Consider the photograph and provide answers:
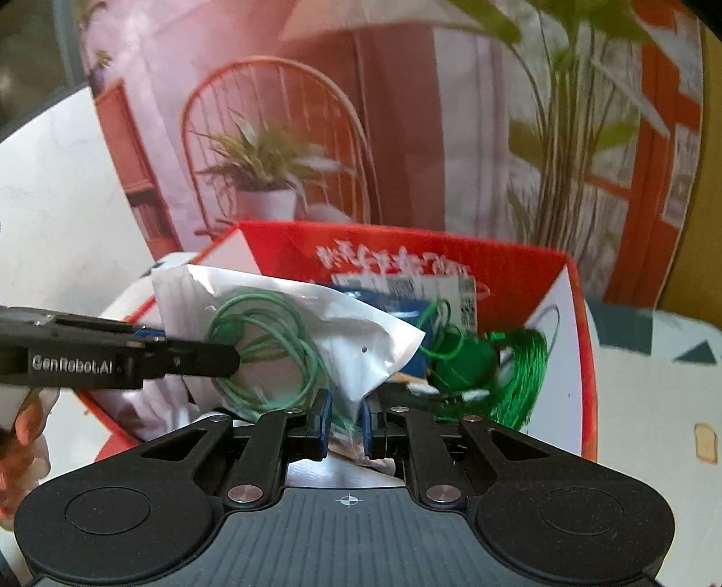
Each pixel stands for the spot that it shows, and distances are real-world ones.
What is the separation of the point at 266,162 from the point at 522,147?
43.4 centimetres

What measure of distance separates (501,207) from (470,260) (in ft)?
0.907

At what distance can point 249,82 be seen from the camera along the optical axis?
0.457 m

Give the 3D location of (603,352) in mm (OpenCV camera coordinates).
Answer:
(277, 38, 288)

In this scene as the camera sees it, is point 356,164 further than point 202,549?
Yes

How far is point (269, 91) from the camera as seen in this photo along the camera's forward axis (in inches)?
18.09

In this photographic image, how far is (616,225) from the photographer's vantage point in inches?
14.34

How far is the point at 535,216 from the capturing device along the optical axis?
1.425ft

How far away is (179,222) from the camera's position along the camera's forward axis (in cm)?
78.5

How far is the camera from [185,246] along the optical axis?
2.762ft

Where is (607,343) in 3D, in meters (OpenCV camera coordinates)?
(0.289, 0.028, 0.296)

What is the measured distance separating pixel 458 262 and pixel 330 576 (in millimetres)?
245

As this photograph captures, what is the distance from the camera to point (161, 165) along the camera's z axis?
2.221ft

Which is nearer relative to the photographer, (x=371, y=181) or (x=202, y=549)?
(x=202, y=549)

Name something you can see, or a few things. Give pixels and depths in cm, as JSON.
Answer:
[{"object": "red box", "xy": [582, 343], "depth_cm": 15.5}, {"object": "green tassel knot", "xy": [492, 361], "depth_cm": 23.9}]

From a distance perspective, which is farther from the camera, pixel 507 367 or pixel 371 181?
pixel 371 181

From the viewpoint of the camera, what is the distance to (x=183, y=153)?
0.624 metres

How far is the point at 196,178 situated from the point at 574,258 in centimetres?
75.7
